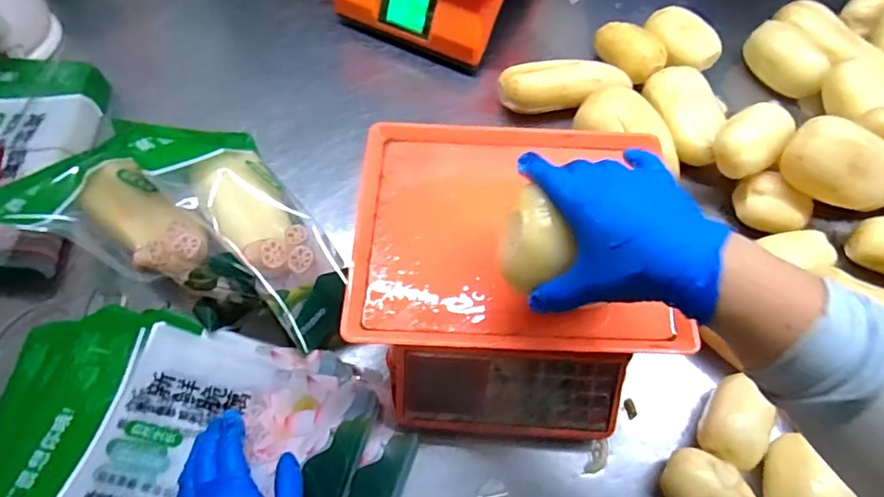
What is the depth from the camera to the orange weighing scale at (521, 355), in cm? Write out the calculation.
Opposite edges: (339, 330), (698, 332)
Real span parallel to the image plane ≈ 35.1 cm
Span in pixels = √((698 - 339)² + (332 - 330)²) = 359 px
Focal length ≈ 530 px
Depth = focal length × real span / span in pixels = 530 × 35.1 / 359 = 51.8 cm
